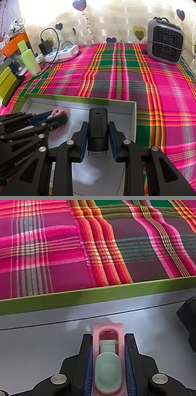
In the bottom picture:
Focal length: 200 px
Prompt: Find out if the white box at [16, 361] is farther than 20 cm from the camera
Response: no

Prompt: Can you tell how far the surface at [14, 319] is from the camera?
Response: 12 cm

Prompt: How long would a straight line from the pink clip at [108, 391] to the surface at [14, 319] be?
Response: 7 cm

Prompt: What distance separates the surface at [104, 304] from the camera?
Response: 13 cm

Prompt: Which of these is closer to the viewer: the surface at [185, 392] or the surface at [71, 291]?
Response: the surface at [185, 392]

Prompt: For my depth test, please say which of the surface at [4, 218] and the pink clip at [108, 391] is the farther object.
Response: the surface at [4, 218]

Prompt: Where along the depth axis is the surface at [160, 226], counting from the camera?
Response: 21 cm

